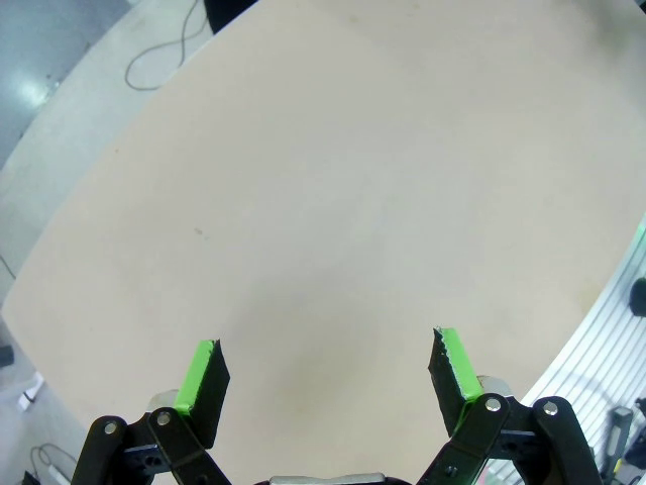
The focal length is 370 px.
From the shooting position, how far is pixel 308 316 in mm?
393

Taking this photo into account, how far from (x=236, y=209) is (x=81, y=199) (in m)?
0.213

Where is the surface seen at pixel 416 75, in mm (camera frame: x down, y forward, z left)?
(-209, 401, -114)

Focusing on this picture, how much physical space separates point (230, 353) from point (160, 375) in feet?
0.312

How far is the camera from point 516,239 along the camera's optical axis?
39.8 centimetres

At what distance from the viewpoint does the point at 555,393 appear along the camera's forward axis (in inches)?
21.04

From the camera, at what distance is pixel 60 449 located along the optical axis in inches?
48.53

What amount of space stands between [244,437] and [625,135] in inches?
26.87

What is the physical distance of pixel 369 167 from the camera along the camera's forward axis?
0.398 m

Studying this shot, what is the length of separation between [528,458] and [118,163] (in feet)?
1.542

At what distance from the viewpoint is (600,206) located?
1.312ft

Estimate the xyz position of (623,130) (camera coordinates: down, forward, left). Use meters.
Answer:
(-0.179, 0.403, -0.460)

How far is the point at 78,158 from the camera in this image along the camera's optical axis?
1307 millimetres

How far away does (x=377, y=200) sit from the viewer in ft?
1.302

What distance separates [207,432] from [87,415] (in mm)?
432

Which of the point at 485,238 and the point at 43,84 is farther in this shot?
the point at 43,84

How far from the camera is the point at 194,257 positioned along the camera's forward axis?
0.393 metres

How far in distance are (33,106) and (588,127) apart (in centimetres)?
210.9

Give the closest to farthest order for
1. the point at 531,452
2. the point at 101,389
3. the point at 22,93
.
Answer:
the point at 531,452 < the point at 101,389 < the point at 22,93

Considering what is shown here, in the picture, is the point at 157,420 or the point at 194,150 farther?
the point at 194,150

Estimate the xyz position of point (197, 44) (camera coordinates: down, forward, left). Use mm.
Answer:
(-855, 1319, 529)

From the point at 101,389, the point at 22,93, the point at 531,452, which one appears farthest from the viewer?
the point at 22,93
